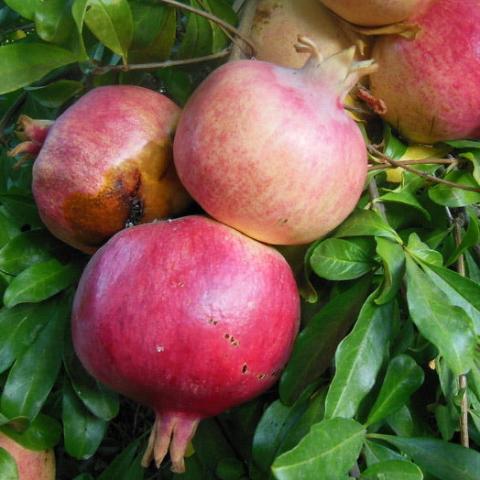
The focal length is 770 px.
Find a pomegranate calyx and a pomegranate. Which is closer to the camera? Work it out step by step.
Pomegranate calyx: at (334, 67), depth ≈ 30.8 cm
Pomegranate: at (184, 322), depth ≈ 26.7 cm
Depths: 26.7 < 30.8
Closer: pomegranate
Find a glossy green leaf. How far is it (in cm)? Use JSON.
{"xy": [0, 70], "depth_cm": 27.9}
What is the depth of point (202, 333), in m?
0.268
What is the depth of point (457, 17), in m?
0.330
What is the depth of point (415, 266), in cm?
28.3
